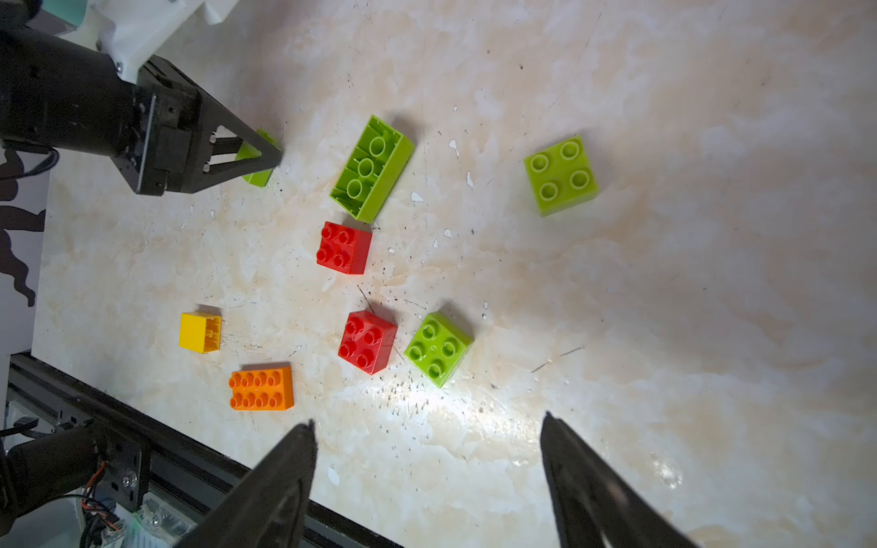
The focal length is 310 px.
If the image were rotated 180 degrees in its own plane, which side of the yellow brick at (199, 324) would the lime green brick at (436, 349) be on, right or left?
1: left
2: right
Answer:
1
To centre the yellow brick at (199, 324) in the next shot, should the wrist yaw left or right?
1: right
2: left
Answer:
2
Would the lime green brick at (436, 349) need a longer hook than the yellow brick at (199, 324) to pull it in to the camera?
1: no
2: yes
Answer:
1
